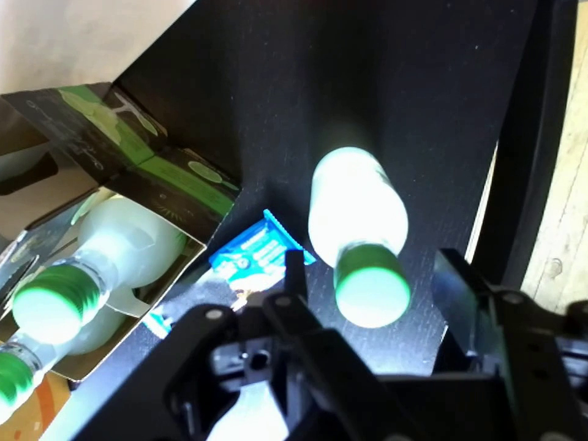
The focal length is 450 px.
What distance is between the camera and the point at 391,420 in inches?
2.89

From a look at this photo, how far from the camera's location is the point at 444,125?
11.67 inches

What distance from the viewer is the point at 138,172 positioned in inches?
9.30

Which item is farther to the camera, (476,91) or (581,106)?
(581,106)

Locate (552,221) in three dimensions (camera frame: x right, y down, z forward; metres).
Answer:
(0.623, 0.002, 1.089)

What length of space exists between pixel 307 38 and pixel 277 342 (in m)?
0.224

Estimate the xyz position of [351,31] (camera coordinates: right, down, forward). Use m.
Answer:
(0.036, -0.117, 0.280)

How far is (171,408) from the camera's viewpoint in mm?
85

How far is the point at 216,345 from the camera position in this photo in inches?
4.22

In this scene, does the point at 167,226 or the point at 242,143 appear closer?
the point at 167,226

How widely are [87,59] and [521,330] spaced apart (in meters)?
0.287

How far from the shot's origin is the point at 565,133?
1023 mm

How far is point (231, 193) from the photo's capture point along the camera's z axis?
0.289 meters

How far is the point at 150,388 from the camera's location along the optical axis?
9.0 centimetres

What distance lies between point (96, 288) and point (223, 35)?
183 millimetres

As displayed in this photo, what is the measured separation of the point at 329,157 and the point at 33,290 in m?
0.190

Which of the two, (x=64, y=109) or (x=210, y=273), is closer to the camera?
(x=64, y=109)

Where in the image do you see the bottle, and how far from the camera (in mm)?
(356, 207), 210 mm
